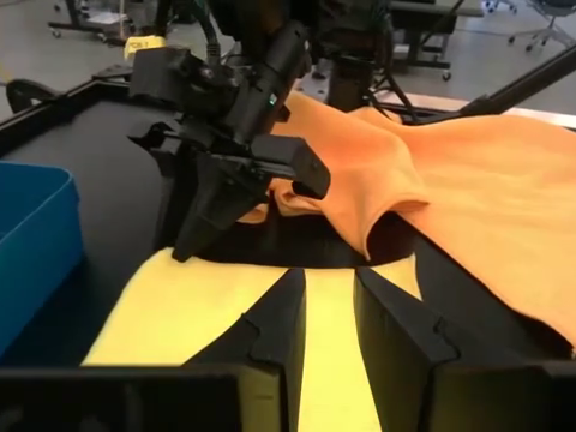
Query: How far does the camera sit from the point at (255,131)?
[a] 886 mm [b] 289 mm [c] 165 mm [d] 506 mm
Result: [b] 289 mm
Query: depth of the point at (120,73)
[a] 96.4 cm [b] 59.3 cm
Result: [b] 59.3 cm
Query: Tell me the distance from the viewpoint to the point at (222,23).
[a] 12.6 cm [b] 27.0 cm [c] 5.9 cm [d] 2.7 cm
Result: [b] 27.0 cm
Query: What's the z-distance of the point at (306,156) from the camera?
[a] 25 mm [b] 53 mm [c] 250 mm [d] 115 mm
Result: [c] 250 mm
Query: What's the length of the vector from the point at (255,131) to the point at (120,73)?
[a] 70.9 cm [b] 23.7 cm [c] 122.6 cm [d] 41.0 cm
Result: [d] 41.0 cm
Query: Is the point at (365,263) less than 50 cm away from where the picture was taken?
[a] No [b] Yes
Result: [b] Yes
